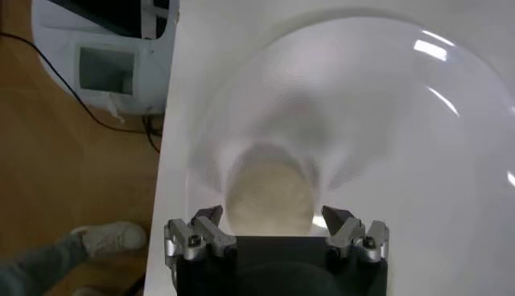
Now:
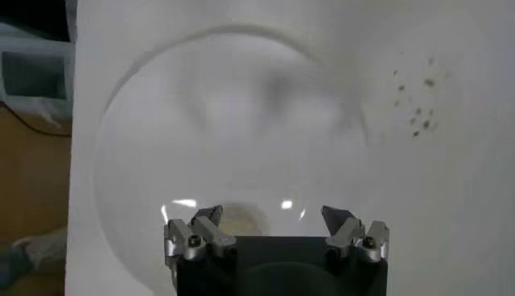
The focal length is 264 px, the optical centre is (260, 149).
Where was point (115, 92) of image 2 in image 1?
[214, 85]
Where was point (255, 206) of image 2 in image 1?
hidden
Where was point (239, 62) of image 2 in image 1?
[370, 55]
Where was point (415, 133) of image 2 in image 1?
out of view
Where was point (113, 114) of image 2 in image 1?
[216, 112]
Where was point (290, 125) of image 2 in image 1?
[425, 138]
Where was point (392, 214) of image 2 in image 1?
out of view
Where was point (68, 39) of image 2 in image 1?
[140, 36]
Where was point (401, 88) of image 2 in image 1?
out of view
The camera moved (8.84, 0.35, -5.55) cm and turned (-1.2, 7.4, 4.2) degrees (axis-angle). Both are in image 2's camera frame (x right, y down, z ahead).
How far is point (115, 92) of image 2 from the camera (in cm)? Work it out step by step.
In image 1: (214, 85)
Lens distortion: small
Corrected for the turn = (214, 85) rotated by (1.2, -7.4, -4.2) degrees = (173, 82)
Disparity in x = 173 - 115 = 58 px
Pixels from centre = 173 - 260 = -87 px
Depth = (focal length × move right - pixels from centre × move ahead) / disparity = (264 × 8.84 - (-87) × (-5.55)) / 58 = (2333.76 - 482.85) / 58 = 1850.91 / 58 = 31.9 cm
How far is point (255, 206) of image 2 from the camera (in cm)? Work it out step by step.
In image 1: hidden, so can't triangulate
Depth by eye ≈ 32.9 cm
